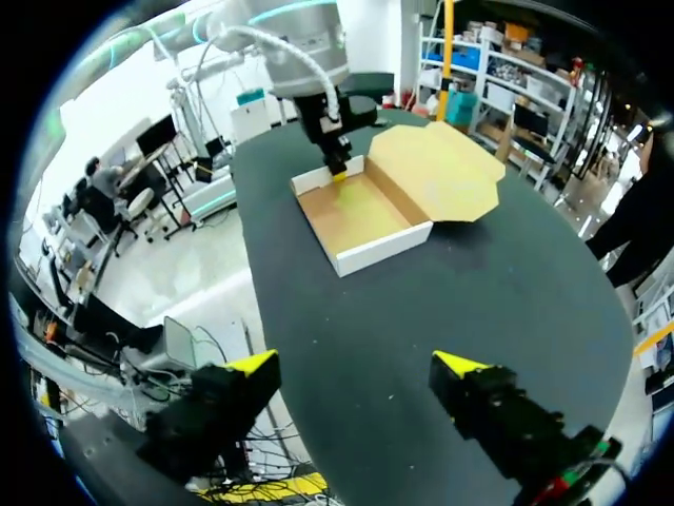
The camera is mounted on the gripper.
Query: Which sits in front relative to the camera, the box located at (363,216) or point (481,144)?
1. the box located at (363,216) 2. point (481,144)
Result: 1. the box located at (363,216)
